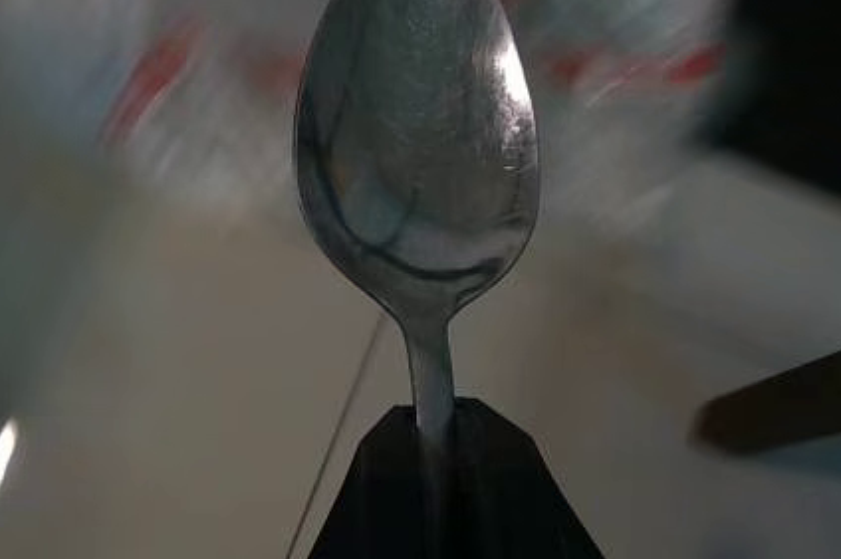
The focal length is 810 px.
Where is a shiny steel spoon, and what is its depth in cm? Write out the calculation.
Position in the image: (415, 121)
Opposite edges: (321, 247), (531, 232)
Span in the image = sqrt((531 - 321)**2 + (247 - 232)**2) = 211 px
True span ~ 3.2 cm
Distance from the camera = focal length * true span / span in the image = 810 * 3.2 / 211 = 12.3 cm
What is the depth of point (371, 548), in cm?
7.5
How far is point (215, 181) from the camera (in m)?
0.74
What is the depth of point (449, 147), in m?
0.12
